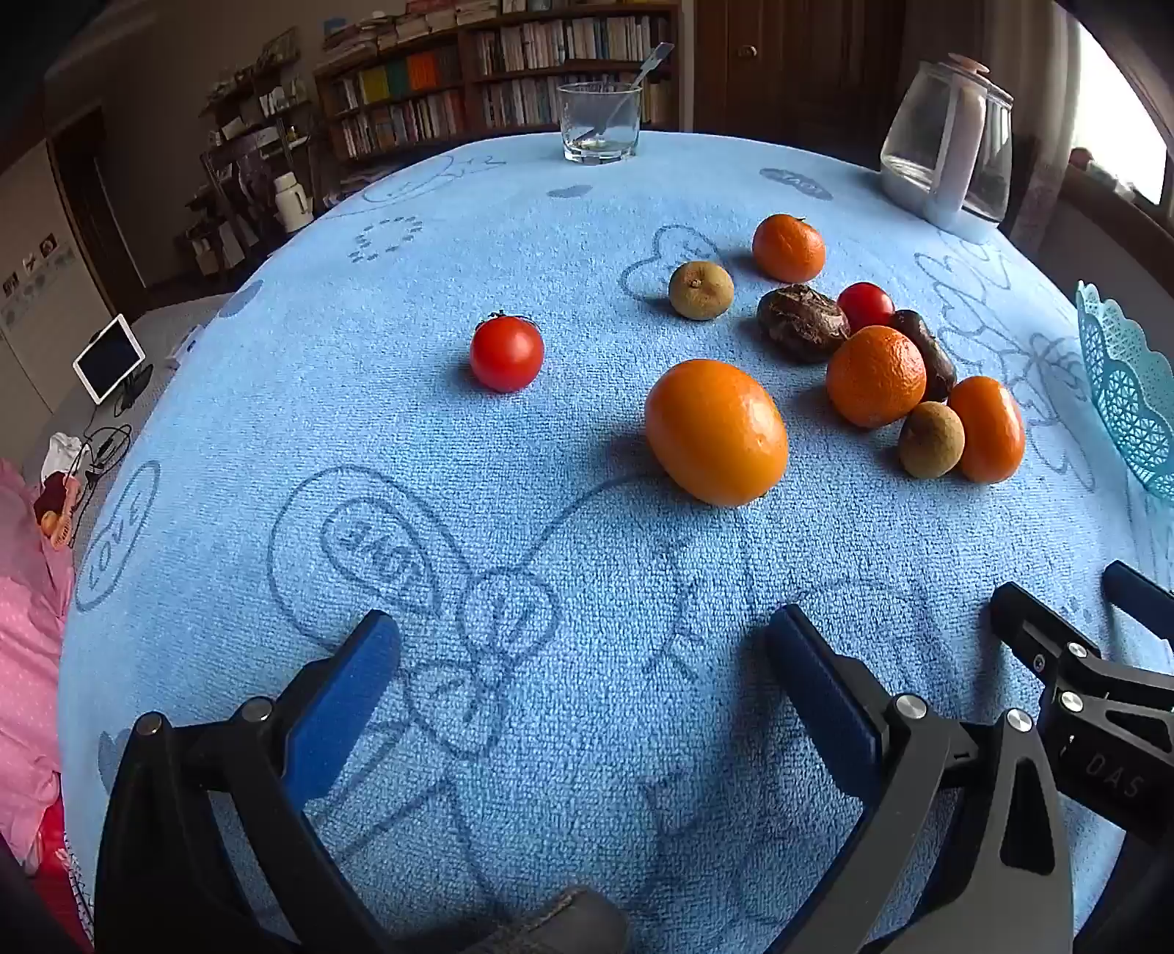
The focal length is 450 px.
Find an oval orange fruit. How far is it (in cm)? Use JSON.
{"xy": [715, 428], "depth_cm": 10.8}
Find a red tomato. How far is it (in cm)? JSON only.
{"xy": [507, 346], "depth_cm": 14.5}
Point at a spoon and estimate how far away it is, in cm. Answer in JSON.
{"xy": [593, 133], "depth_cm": 31.3}
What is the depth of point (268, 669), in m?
0.097
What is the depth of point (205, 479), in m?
0.136
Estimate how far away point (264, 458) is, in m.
0.142
